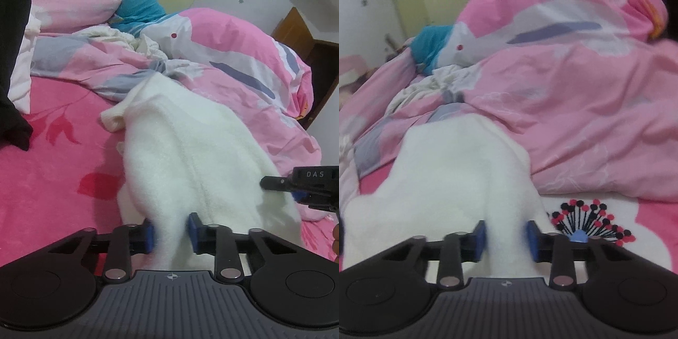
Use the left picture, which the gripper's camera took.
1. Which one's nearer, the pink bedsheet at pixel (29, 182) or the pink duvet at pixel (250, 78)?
The pink bedsheet is closest.
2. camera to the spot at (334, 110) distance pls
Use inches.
The depth is 52.7in.
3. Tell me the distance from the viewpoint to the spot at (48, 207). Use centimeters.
I'd say 15.5cm.
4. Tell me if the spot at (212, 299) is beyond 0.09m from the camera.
Nope
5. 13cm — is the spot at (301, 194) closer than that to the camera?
Nope
